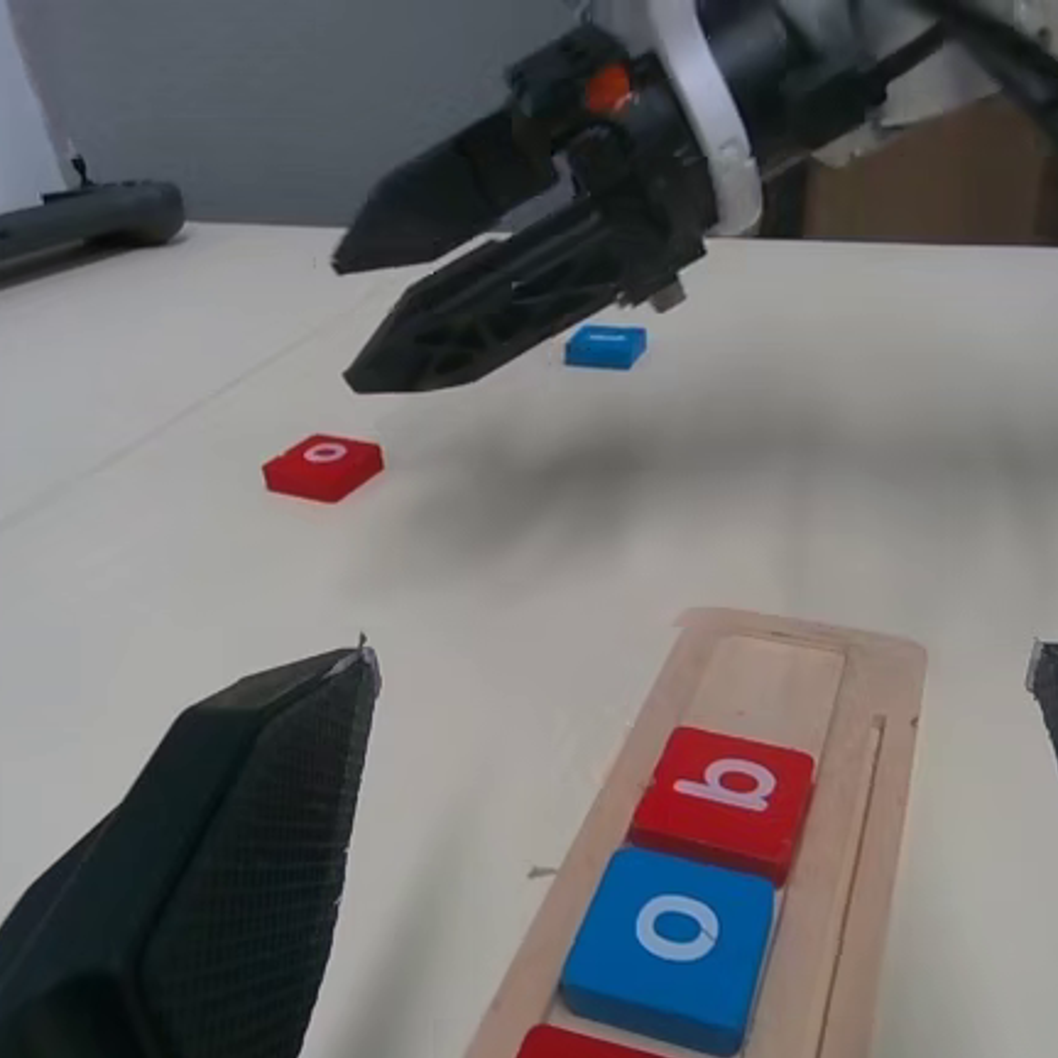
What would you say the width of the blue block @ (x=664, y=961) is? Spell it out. twenty-six millimetres
